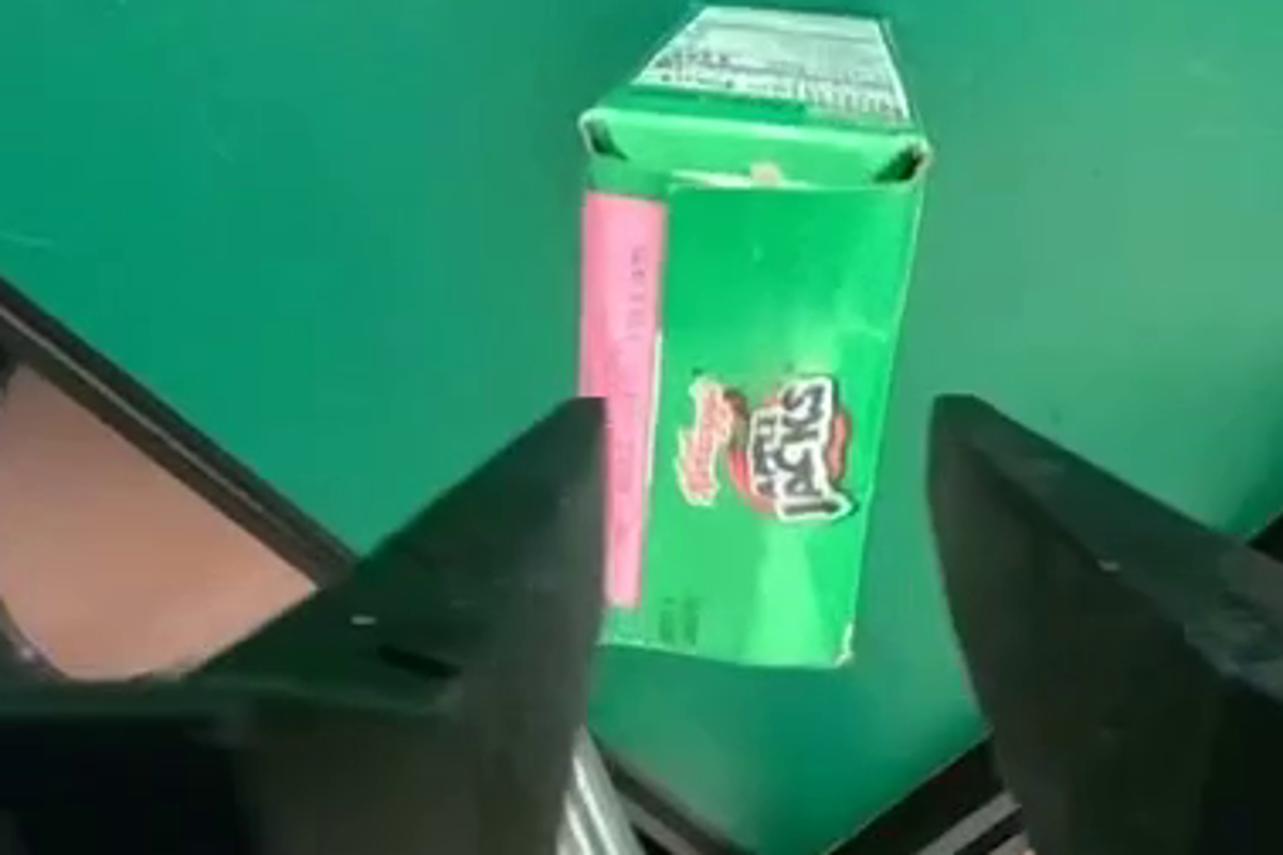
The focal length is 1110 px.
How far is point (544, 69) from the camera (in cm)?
25.7
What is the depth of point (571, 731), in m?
0.087
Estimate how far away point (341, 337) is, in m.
0.291
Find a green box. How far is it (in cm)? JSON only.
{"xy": [751, 357], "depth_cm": 12.8}
